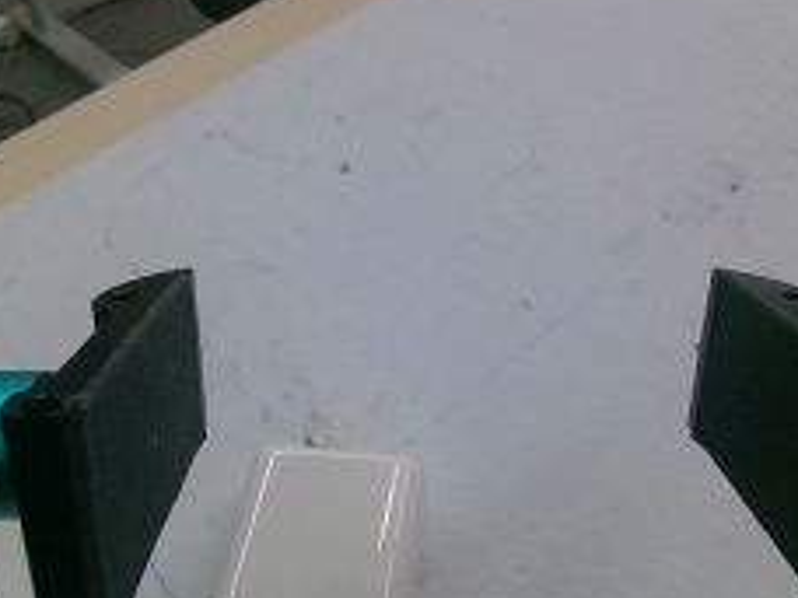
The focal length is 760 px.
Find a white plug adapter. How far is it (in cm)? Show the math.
Position in the image: (316, 592)
Edges: (227, 573), (414, 596)
Apparent span = √((414 - 227)² + (596 - 573)²) = 188 px
Actual span ≈ 4.6 cm
Depth = focal length × actual span / apparent span = 760 × 4.6 / 188 = 18.6 cm
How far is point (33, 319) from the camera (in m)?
0.280
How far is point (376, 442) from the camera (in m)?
0.231
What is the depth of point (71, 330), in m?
0.275
